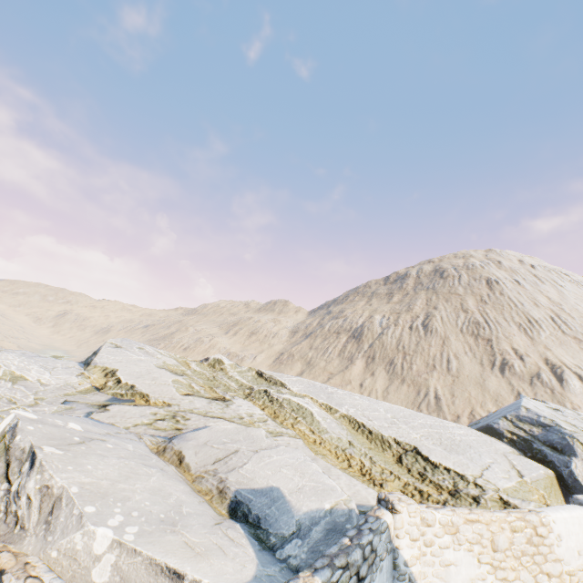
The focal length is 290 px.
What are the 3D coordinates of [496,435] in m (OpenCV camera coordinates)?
(10.74, 7.55, 15.24)

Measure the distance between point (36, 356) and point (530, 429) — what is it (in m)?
23.6

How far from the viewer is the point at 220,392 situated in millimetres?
12305

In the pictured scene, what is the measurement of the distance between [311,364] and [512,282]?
157 ft

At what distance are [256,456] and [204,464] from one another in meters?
1.19

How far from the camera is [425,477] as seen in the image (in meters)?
10.5

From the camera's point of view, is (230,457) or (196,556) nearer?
(196,556)

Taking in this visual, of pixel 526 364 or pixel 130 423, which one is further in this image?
pixel 526 364

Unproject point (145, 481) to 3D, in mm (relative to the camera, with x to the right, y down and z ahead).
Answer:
(-2635, 3423, 5254)

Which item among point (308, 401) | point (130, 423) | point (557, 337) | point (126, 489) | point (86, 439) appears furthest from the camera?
point (557, 337)

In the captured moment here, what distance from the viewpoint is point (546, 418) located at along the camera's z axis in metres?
14.5

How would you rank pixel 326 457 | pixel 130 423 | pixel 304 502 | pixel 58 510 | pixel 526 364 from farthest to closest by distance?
pixel 526 364 → pixel 326 457 → pixel 130 423 → pixel 304 502 → pixel 58 510

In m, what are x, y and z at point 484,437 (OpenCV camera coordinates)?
(9.01, 6.83, 13.62)

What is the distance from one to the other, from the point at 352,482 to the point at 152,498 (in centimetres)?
592

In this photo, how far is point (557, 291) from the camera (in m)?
61.5

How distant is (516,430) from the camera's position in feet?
48.8

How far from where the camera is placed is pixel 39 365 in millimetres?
11500

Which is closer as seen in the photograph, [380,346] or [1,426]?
[1,426]

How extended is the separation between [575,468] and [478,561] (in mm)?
8733

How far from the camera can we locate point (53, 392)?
10.2m

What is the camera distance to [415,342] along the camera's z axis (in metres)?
53.2

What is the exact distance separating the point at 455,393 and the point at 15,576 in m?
45.9

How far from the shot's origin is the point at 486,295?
60.9 m
